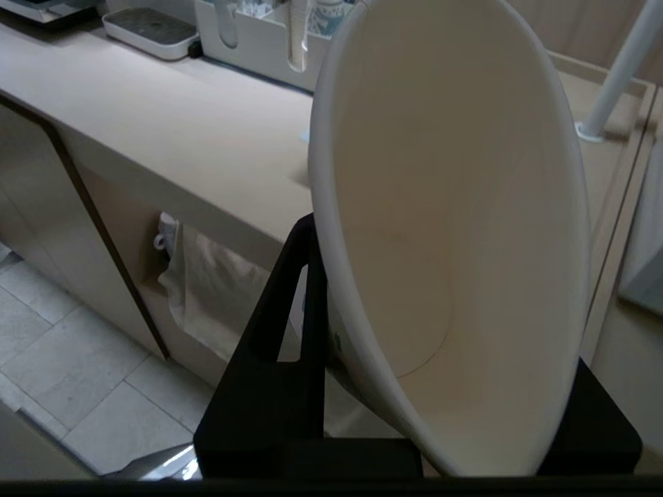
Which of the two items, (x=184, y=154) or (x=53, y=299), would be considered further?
(x=53, y=299)

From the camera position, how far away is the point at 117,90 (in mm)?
754

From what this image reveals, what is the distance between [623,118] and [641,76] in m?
0.132

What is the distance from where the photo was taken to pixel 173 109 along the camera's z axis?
2.376ft

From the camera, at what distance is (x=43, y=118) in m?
0.746

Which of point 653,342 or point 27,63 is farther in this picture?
point 27,63

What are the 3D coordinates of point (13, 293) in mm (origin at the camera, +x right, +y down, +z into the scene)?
(-1069, 152, 1552)

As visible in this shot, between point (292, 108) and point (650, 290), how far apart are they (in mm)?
565

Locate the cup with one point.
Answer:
(452,227)

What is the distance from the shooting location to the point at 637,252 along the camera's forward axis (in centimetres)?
49.0

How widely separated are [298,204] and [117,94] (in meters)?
0.394

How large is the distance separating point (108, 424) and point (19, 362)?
0.376 metres

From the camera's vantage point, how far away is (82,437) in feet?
4.160

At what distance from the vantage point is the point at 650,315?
19.48 inches

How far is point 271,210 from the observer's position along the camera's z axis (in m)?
0.585

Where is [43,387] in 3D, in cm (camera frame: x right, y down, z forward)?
(-85.0, 41.1, 135.7)

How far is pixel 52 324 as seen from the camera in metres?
1.480

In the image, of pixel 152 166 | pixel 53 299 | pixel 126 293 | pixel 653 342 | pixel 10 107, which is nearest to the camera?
pixel 653 342
